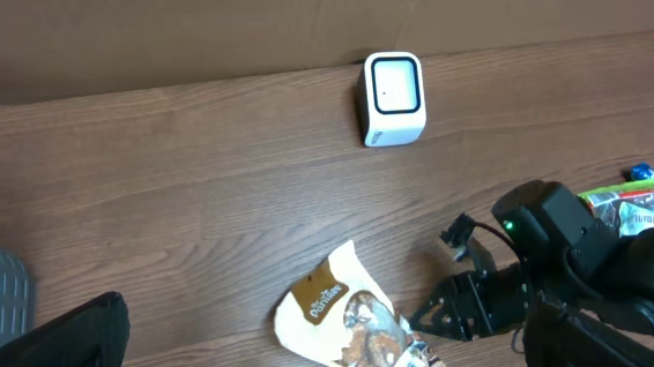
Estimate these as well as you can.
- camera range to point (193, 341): 47 centimeters
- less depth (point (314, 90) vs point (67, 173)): Point (67, 173)
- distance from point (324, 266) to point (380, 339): 12 centimeters
